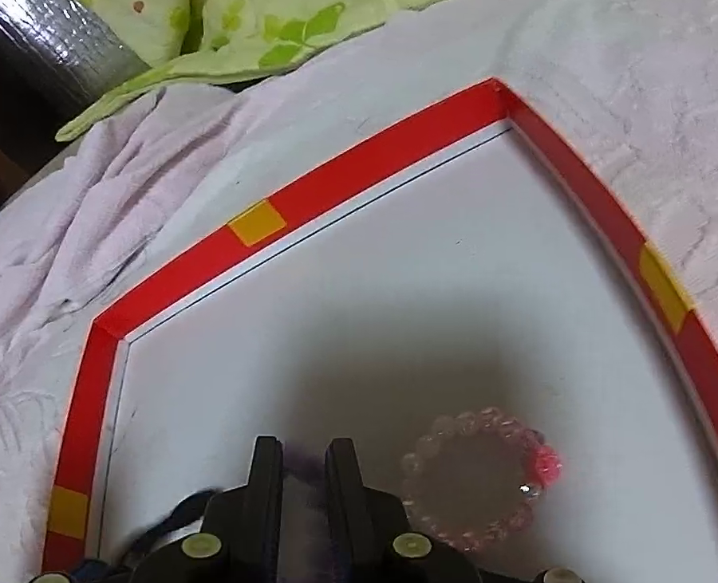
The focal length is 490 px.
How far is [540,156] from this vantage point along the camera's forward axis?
0.193m

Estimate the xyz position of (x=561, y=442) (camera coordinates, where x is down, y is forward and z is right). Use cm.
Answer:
(4.3, 13.0, 6.0)

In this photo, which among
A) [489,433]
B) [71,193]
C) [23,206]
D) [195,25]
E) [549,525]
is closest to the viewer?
[549,525]

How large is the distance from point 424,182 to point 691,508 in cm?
17.4

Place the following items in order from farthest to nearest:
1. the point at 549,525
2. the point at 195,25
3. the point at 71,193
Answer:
the point at 195,25
the point at 71,193
the point at 549,525

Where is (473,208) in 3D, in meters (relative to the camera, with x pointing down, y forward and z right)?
(-0.035, 0.200, 0.048)

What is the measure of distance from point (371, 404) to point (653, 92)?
0.201 metres

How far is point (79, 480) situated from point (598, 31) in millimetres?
395

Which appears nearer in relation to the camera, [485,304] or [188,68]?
[485,304]

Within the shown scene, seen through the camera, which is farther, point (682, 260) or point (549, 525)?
point (682, 260)

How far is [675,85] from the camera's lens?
19.3 cm

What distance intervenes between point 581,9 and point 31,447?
1.661 ft

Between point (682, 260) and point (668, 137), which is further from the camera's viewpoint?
point (668, 137)

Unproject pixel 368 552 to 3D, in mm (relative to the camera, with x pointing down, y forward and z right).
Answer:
(44, 75, 3)

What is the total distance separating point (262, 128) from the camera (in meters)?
0.399

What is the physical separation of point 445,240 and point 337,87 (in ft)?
0.763

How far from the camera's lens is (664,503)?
105mm

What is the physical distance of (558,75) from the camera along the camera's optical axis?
9.37 inches

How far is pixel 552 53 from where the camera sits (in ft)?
0.834

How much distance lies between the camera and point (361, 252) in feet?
0.715

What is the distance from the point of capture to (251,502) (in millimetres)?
87

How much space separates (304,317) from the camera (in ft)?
0.697

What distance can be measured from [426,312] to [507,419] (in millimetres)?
55
